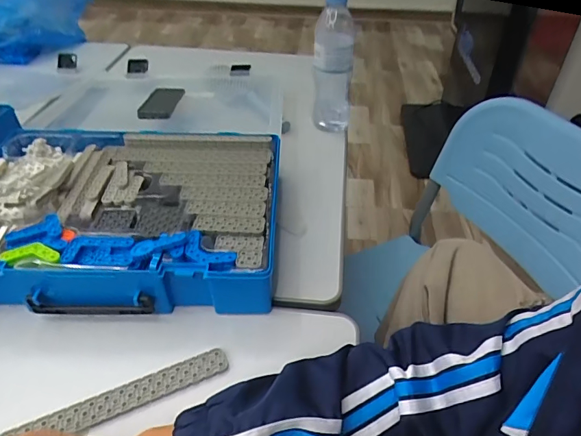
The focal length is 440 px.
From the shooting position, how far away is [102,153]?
590mm

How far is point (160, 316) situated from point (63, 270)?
4.05 inches

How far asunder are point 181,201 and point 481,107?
0.537 m

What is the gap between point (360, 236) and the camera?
4.773 ft

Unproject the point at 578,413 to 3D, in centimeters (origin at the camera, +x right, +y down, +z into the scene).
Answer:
(14.3, 9.6, 20.7)

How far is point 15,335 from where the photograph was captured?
1.433 ft

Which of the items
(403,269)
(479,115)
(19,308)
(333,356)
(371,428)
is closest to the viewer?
(371,428)

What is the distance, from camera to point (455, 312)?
528 millimetres

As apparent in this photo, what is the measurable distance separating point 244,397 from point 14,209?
0.350 metres

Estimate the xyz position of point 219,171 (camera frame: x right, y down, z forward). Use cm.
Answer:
(-8.6, -5.7, 54.5)

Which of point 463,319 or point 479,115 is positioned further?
point 479,115

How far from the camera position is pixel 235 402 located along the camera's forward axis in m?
0.312

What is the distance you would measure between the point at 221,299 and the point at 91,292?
13.0 centimetres

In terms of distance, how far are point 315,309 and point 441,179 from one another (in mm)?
471

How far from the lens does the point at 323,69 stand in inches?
26.30

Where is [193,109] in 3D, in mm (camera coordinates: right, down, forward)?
(-175, -197, 812)

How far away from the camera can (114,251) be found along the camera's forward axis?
44.9cm

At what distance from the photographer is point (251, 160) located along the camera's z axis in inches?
22.16

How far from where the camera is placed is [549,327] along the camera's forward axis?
0.912 ft

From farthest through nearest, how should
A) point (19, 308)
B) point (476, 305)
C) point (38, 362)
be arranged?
point (476, 305), point (19, 308), point (38, 362)

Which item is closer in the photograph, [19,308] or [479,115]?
[19,308]

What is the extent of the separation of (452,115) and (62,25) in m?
1.469

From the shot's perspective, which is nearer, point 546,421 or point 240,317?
point 546,421
